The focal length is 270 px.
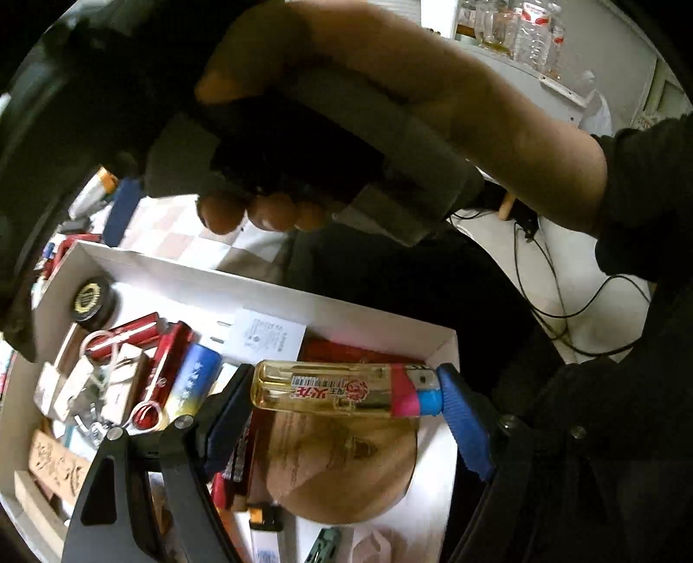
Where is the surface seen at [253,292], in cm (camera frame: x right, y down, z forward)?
(-5.2, -0.3, 15.0)

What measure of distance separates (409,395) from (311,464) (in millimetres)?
72

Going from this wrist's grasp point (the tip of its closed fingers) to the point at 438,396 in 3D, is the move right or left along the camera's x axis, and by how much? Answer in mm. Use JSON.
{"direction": "right", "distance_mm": 38}

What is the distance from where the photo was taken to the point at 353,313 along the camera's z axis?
14.8 cm

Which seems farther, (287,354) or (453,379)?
(287,354)

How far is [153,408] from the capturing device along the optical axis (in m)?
0.121

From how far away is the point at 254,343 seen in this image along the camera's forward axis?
0.502 feet

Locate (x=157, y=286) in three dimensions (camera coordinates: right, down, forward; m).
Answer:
(-0.140, -0.008, 0.165)

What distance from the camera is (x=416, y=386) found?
0.098m

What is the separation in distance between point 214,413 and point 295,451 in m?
0.071

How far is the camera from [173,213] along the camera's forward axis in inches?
8.78

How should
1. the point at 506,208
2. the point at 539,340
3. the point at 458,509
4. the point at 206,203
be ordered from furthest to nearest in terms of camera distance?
1. the point at 506,208
2. the point at 539,340
3. the point at 458,509
4. the point at 206,203

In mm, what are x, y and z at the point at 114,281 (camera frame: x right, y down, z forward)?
(-205, -13, 173)

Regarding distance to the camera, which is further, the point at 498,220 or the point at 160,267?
the point at 498,220

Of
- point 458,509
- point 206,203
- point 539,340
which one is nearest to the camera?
point 206,203

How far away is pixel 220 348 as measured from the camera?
0.159 m

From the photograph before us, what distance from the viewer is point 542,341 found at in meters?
0.195

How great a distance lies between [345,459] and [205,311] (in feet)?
0.437

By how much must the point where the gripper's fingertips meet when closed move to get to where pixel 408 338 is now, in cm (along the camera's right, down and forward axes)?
(3.9, -0.9, 2.6)

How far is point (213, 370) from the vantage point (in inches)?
5.50

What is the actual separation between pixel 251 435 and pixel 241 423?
0.144ft

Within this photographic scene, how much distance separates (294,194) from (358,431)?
12.3 centimetres

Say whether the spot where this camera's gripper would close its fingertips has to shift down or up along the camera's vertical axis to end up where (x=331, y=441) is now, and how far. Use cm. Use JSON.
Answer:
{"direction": "down", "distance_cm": 4.4}

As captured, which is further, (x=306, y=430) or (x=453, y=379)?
(x=306, y=430)

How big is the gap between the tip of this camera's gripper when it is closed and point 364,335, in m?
0.035

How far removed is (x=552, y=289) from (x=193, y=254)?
59.3cm

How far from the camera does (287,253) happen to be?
0.666 ft
